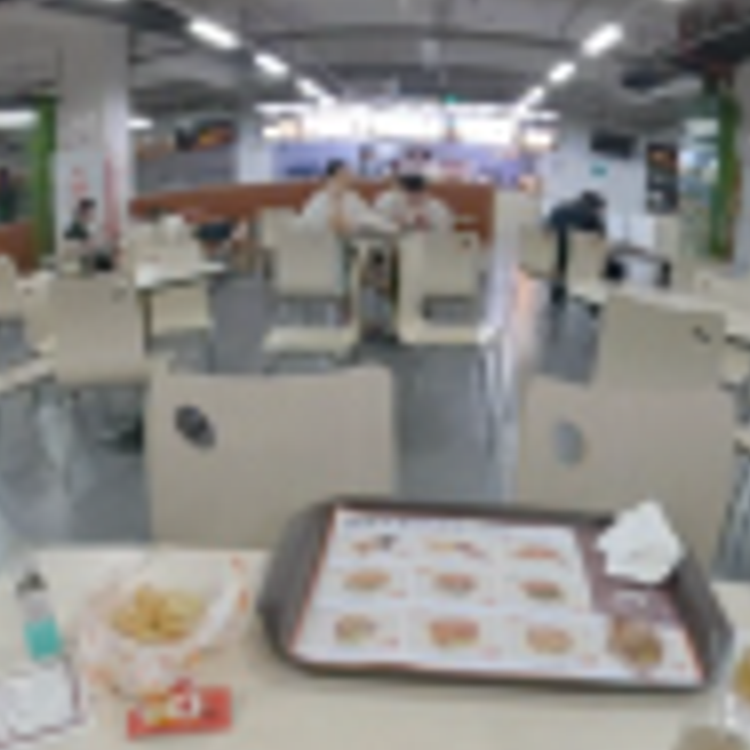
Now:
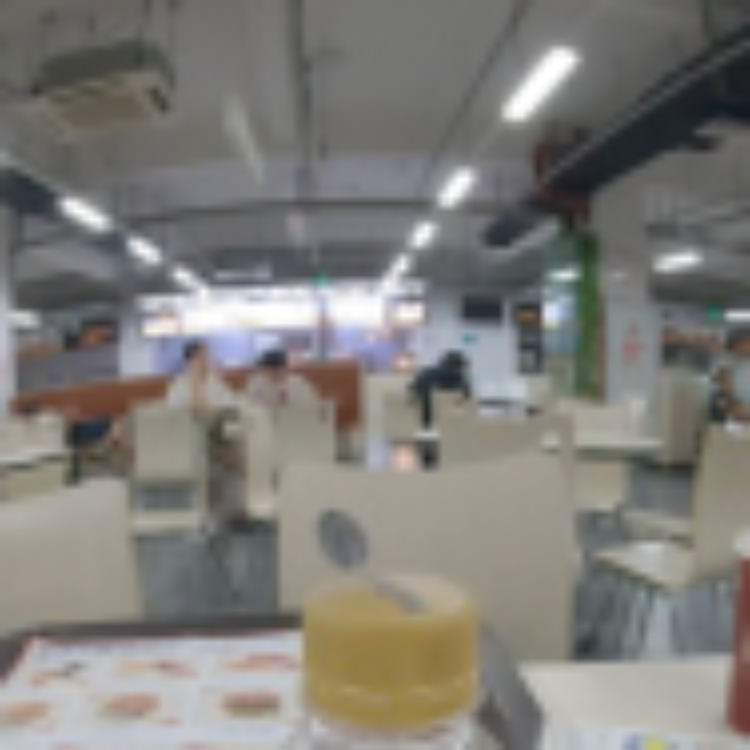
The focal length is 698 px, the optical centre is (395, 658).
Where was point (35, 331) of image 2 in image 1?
[149, 132]
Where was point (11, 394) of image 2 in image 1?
[130, 196]
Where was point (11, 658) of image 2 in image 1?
[326, 523]
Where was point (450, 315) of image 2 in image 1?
[580, 144]
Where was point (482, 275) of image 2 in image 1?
[616, 112]
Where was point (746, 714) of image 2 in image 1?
out of view
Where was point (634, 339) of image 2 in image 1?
out of view
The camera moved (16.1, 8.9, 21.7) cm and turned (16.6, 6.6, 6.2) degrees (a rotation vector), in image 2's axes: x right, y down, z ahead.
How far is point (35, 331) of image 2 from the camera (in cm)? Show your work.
Match in image 1: (149, 132)
Lens distortion: too large to triangulate
Estimated depth ≈ 635.8 cm
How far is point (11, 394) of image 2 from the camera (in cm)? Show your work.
Match in image 1: (130, 196)
Lens distortion: too large to triangulate
Estimated depth ≈ 575.6 cm
